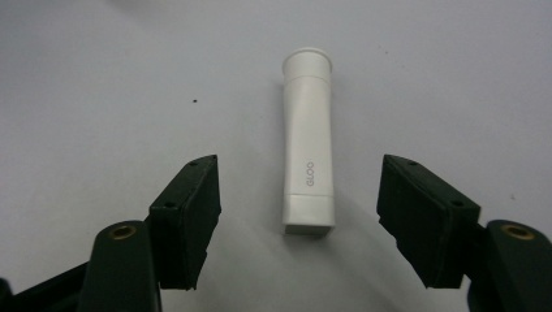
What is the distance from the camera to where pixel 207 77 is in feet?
0.548

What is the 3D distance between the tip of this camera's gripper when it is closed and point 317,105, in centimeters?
3.5

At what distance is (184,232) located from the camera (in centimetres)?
6.5

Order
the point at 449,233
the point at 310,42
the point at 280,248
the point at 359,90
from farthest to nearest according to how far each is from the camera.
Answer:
1. the point at 310,42
2. the point at 359,90
3. the point at 280,248
4. the point at 449,233

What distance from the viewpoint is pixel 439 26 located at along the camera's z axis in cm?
18.9

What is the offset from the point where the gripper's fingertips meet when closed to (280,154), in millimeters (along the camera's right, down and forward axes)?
(-6, -7, 28)

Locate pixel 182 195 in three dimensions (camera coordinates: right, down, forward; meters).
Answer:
(-0.023, 0.010, 0.070)

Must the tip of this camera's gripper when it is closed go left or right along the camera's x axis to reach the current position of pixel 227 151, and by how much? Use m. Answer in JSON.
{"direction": "left", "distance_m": 0.033}

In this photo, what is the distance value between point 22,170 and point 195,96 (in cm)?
9.1

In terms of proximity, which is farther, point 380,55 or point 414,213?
point 380,55

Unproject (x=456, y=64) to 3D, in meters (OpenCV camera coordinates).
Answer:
(0.110, -0.056, 0.171)

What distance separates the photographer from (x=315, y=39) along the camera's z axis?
0.600 feet

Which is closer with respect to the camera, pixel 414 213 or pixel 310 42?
pixel 414 213

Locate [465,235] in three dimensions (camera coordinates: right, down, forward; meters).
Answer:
(0.044, 0.019, 0.066)

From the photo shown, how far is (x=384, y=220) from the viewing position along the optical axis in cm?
9.3

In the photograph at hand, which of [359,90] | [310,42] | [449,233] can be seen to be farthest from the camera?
[310,42]

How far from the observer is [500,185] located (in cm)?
13.1

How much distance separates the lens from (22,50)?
0.181 meters

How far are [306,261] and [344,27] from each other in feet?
0.499

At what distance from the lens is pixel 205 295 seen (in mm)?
109

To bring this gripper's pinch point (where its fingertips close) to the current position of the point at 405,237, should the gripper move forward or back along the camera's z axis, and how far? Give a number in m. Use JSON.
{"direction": "back", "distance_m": 0.030}

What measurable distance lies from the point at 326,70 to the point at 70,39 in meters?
0.170

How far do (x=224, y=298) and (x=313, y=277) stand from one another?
0.035 meters

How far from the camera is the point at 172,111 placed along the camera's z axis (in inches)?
6.09

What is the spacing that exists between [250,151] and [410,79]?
10.3 cm

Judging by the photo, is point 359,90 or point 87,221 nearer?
point 87,221

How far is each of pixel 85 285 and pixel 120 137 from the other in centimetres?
11.2
